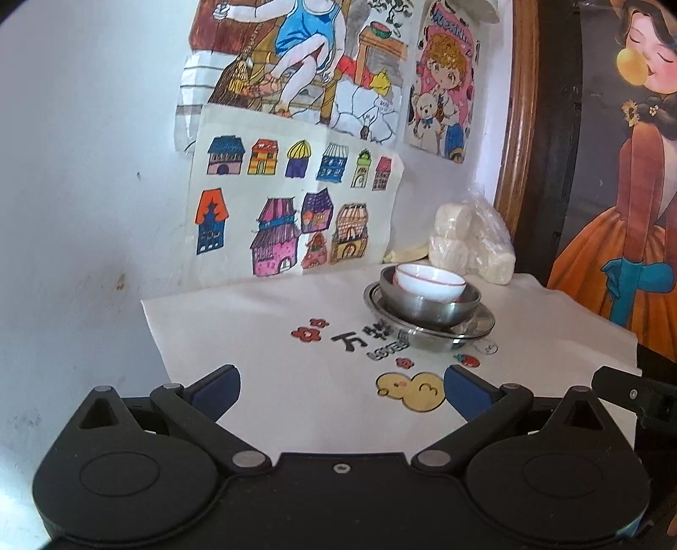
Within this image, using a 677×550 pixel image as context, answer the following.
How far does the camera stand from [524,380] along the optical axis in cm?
29.9

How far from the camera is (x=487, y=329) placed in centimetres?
33.7

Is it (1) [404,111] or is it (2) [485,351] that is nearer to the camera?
(2) [485,351]

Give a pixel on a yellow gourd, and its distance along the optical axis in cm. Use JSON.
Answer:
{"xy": [421, 393], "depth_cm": 26.8}

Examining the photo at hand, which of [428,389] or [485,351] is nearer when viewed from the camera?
[428,389]

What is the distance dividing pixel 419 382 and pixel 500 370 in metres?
0.111

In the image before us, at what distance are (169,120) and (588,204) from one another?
1013 millimetres

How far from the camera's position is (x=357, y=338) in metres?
0.342

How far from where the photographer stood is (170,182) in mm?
300

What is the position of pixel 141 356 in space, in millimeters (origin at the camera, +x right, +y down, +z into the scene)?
(-260, 84, 347)

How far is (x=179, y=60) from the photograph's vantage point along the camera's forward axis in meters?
0.241

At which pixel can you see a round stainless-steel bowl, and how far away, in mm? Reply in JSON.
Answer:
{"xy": [430, 303], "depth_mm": 325}

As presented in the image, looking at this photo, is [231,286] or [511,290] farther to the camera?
[511,290]

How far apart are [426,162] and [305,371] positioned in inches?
19.78

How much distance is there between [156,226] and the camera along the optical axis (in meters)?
0.310

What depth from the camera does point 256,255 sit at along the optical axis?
1.374ft

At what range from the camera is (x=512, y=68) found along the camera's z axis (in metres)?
0.587

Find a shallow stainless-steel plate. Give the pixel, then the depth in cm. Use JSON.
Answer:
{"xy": [432, 328], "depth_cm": 33.5}

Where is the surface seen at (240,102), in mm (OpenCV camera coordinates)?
(-120, -225, 315)

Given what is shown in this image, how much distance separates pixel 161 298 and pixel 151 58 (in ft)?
0.922
